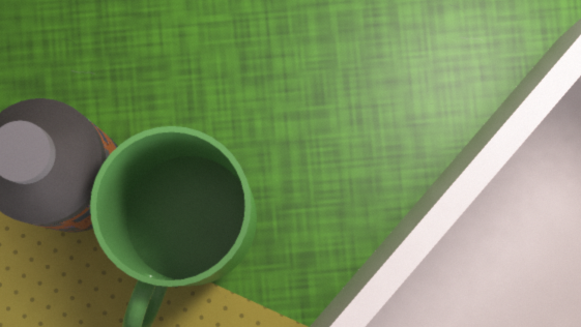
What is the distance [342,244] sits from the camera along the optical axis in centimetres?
67.3

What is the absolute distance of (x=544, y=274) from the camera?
66.8 cm

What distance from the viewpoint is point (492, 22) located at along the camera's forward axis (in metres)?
0.689

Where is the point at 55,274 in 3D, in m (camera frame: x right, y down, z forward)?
(-0.143, 0.068, 0.670)

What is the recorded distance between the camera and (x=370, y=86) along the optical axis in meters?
0.684

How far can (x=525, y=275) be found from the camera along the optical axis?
2.192 feet

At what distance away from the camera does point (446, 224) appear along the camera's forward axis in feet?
1.654

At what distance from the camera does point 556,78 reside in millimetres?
512

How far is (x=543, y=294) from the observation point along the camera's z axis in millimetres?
667

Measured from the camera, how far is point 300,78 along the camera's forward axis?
0.684m

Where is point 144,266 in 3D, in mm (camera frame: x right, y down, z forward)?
(-85, 60, 643)
